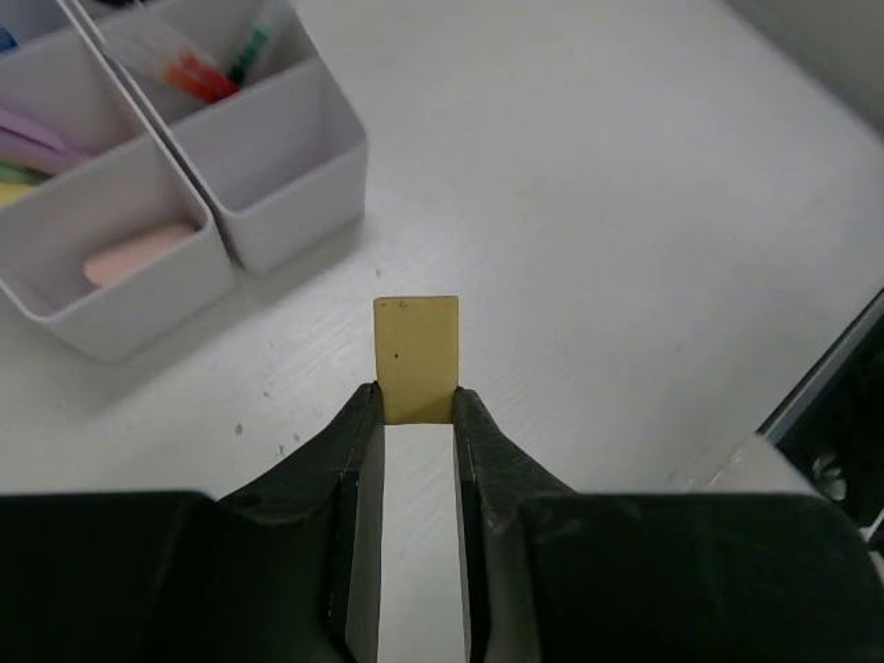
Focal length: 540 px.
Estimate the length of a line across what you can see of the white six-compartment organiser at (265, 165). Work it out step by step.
Real size ≈ 15.7 cm
Edge pixels: (51, 180), (365, 180)
Size in the image = 365 − 51 = 314 px
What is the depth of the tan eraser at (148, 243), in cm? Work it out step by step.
Real size ≈ 5.8 cm
Edge pixels: (88, 278), (183, 224)
Size in the image = √((183 − 88)² + (278 − 224)²) = 109 px
Depth = focal length × real size ÷ size in the image = 540 × 5.8 ÷ 109 = 28.7 cm
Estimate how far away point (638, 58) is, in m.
0.47
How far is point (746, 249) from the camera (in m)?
0.41
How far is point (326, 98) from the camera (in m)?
0.31
